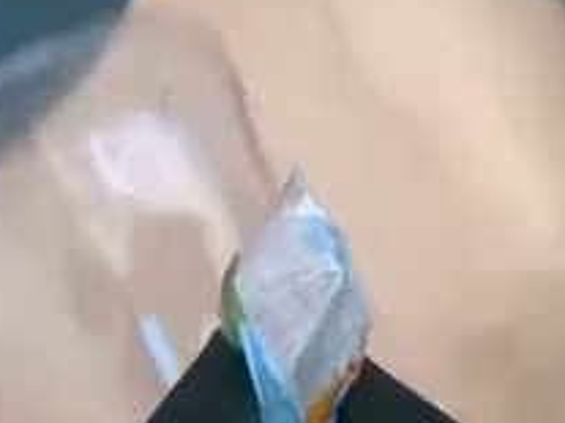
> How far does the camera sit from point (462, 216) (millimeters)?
Roughly 416 mm.
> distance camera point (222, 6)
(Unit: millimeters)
Roughly 405 mm.
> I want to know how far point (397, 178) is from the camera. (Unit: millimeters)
Roughly 413 mm.
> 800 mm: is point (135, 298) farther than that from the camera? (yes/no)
No.
